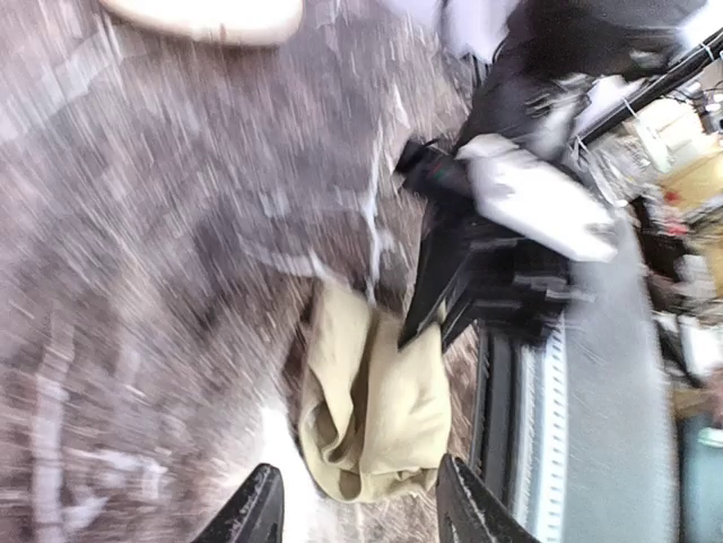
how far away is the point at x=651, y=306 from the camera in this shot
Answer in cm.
~60.4 cm
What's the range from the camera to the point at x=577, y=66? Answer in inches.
~4.9 in
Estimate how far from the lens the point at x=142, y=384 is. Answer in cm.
~14.9 cm
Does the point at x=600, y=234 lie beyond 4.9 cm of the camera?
yes
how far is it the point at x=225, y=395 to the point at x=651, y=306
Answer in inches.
~30.7 in
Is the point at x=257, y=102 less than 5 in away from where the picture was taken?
no
